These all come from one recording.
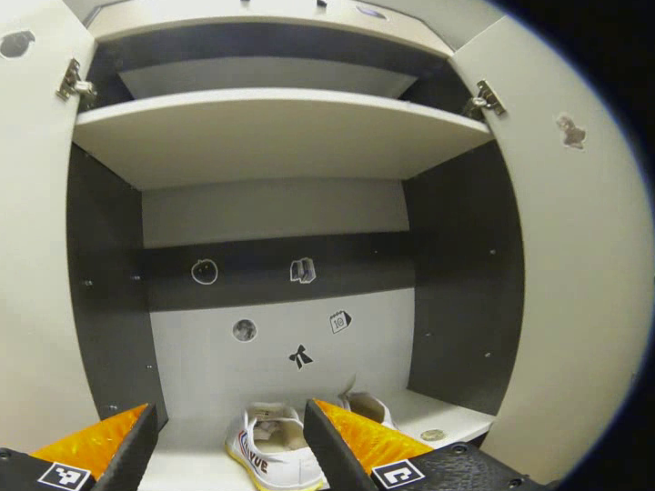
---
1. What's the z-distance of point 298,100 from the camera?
23.7cm
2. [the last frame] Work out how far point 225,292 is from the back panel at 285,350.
15.5cm
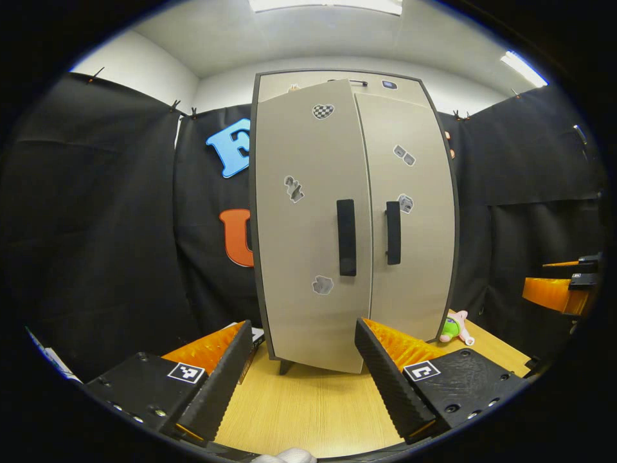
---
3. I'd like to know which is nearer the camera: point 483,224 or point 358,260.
point 358,260
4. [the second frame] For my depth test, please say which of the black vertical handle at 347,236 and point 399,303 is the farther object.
point 399,303
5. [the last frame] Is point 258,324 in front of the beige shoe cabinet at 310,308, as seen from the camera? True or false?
false
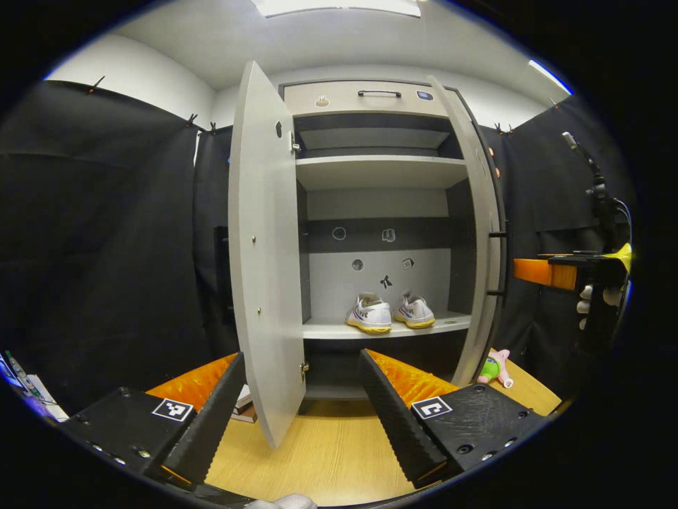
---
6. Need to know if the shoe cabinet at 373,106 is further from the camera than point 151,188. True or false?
false
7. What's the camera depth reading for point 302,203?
64.2cm
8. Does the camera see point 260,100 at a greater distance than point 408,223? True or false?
false
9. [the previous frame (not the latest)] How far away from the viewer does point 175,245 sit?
87.4cm
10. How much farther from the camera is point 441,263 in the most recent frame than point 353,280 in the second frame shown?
38.6cm
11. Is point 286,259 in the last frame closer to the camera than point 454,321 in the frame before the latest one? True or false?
true
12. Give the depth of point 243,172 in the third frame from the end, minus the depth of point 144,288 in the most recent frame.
-18.7cm
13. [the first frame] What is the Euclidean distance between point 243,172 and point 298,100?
21.7cm
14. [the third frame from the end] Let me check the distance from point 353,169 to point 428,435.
46.8cm
